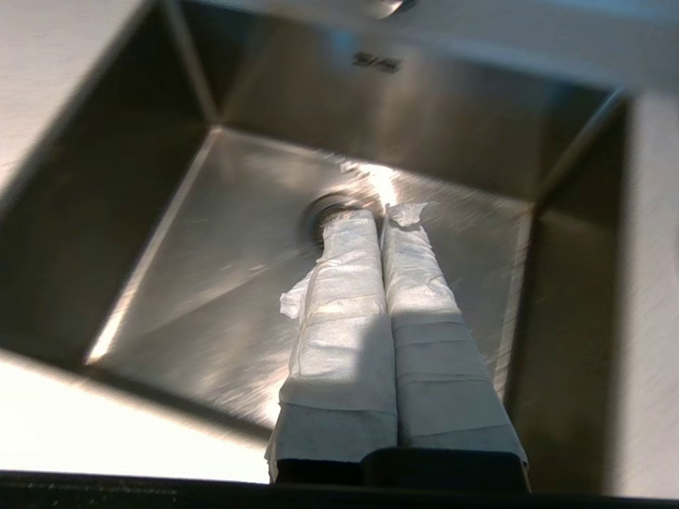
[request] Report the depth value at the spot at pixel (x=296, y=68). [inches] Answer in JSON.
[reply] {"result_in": 21.1}
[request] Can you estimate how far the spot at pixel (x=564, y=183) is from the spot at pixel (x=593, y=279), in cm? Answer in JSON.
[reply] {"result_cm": 18.0}
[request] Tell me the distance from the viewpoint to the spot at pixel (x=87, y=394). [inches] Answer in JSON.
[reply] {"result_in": 12.2}
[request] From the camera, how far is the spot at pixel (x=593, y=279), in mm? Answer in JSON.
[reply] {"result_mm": 398}
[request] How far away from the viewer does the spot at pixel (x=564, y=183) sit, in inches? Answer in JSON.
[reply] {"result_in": 21.2}
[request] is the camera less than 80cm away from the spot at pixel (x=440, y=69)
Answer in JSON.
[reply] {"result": true}
